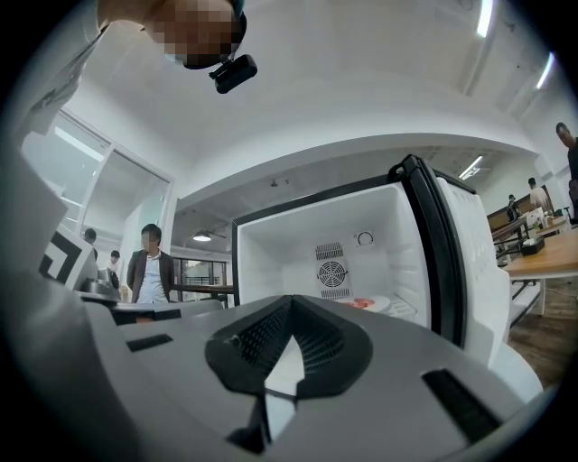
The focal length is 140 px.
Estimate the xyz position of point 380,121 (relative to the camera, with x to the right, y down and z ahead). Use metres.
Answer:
(0.895, -1.087, 1.015)

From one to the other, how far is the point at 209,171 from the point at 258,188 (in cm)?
158.9

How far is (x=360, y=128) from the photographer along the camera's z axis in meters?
1.05

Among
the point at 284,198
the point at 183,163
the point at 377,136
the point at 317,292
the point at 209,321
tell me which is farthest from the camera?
the point at 284,198

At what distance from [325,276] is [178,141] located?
269.9cm

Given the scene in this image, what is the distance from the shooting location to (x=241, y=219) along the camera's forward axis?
33.4 cm

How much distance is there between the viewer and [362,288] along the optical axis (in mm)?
357

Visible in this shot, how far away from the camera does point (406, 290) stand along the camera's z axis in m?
0.22

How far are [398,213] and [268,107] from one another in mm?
2296

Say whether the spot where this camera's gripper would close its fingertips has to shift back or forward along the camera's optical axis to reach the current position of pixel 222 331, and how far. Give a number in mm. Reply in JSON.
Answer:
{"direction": "back", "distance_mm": 56}

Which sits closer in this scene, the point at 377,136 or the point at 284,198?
the point at 377,136

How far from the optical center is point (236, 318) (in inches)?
2.55

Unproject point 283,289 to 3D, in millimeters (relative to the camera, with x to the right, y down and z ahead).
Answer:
(-29, 205, 444)

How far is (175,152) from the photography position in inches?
60.08

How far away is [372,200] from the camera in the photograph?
0.24 metres

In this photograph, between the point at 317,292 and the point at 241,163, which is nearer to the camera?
the point at 317,292

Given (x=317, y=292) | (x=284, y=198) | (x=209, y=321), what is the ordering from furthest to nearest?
(x=284, y=198) → (x=317, y=292) → (x=209, y=321)

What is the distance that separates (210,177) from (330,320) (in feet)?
6.16

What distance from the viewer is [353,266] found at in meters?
0.38

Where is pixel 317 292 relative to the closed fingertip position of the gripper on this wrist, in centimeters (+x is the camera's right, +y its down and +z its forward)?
(8.9, 15.0, 30.3)

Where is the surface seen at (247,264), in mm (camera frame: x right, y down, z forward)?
(-109, 89, 327)

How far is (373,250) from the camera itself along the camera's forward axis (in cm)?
36.6

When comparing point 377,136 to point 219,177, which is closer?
point 377,136

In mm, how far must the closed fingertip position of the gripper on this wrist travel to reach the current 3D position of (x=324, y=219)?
244

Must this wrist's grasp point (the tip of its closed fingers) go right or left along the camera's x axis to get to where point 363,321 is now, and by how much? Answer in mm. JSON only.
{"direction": "right", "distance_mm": 45}

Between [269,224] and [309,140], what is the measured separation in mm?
1234

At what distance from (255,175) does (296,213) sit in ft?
4.30
